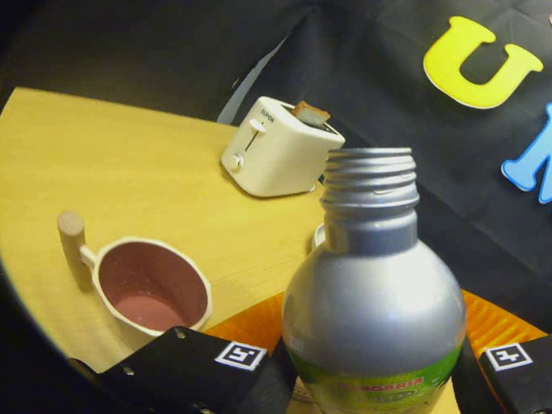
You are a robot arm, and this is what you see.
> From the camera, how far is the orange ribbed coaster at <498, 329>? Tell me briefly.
The orange ribbed coaster at <498, 329> appears at a camera distance of 7.0 cm.
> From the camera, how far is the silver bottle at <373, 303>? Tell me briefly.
The silver bottle at <373, 303> appears at a camera distance of 6.9 cm.
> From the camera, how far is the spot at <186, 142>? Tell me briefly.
The spot at <186, 142> appears at a camera distance of 61.3 cm.
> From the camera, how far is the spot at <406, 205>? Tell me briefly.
The spot at <406, 205> appears at a camera distance of 7.2 cm.
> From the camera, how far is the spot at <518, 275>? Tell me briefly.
The spot at <518, 275> appears at a camera distance of 44.6 cm.
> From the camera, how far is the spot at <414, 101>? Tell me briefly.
The spot at <414, 101> appears at a camera distance of 59.0 cm.
